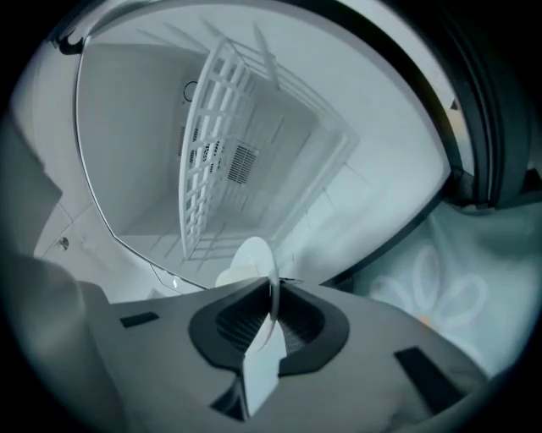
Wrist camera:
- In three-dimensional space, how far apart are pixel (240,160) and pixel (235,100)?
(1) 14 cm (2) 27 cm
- (1)
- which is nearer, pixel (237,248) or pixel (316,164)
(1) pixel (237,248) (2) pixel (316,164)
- (2)
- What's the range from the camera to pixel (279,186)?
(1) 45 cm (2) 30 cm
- (2)
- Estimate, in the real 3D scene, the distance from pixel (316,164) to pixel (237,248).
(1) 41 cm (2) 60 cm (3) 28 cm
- (3)
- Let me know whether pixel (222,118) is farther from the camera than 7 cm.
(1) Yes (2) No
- (1)
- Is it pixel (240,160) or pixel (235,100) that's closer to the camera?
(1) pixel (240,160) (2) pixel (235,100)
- (2)
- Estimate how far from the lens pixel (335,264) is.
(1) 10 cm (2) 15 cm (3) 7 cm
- (2)
